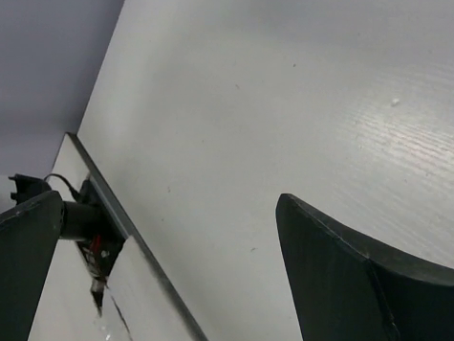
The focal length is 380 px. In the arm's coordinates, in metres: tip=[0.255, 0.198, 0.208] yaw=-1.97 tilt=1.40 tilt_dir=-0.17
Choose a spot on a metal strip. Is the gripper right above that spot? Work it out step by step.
Metal strip: at (121, 219)
Where the gripper would land: (395, 248)
Error right in the picture ≈ -0.384 m
Error up in the picture ≈ 0.091 m
Picture right, in the arm's axes = (cos(yaw), sin(yaw)) = (cos(-1.97), sin(-1.97)) = (-0.389, -0.921)
Picture up, in the arm's axes = (-sin(yaw), cos(yaw)) = (0.921, -0.389)
Move = error right * picture right + error up * picture up = -0.384 * (-0.389, -0.921) + 0.091 * (0.921, -0.389) = (0.233, 0.318) m
New position = tip + move = (0.255, 0.198) + (0.233, 0.318) = (0.488, 0.516) m
Distance to move = sqrt(0.233^2 + 0.318^2) = 0.394 m
Lined up (within 0.02 m)? 0.394 >= 0.02, so no
